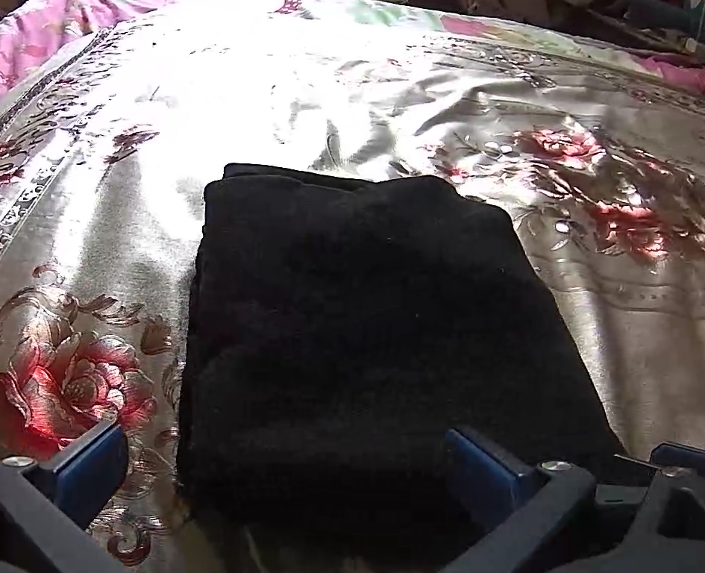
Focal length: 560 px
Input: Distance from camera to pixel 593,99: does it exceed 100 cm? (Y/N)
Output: N
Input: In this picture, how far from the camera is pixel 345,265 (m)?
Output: It's roughly 0.267 m from the lens.
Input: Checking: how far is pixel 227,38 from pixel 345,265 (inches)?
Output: It comes to 25.0 in.
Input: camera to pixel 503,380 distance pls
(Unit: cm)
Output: It's about 25.2 cm away.
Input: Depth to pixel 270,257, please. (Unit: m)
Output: It's roughly 0.258 m from the lens.
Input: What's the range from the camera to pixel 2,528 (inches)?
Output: The camera is 2.7 in from pixel 2,528.
